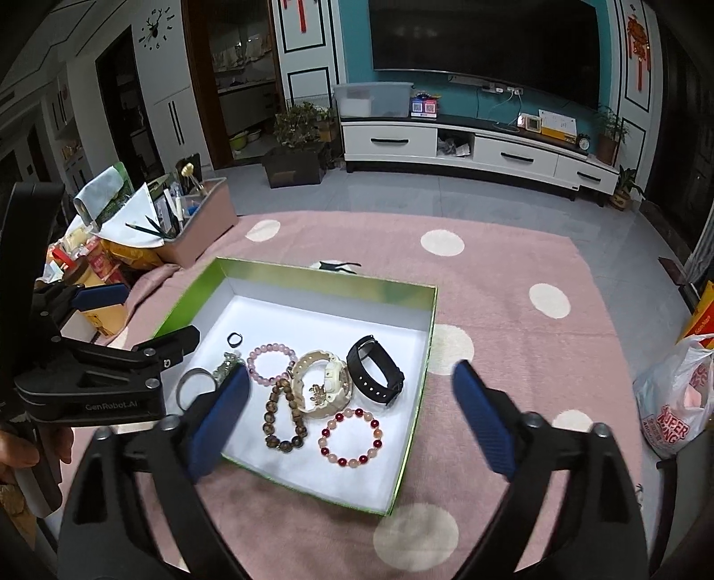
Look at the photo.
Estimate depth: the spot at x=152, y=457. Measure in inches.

1.8 in from the camera.

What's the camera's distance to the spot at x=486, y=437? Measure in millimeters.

72 mm or so.

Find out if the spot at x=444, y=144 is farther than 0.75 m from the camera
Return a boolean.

true

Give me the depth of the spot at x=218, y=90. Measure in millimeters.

Looks like 2031 mm.

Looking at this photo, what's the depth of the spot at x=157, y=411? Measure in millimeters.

Roughly 95 mm from the viewpoint.

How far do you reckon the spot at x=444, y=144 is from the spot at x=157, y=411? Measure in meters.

I'd say 1.847 m.

